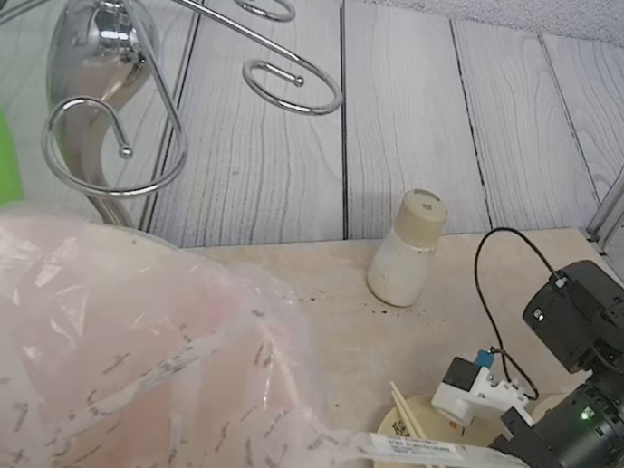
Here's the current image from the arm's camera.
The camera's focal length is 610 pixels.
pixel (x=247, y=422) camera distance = 225 millimeters
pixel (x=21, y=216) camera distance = 264 millimeters
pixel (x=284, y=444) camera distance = 213 millimeters
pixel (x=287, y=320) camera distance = 270 millimeters
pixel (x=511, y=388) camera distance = 476 millimeters
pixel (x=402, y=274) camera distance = 620 millimeters
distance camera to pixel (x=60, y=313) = 260 millimeters
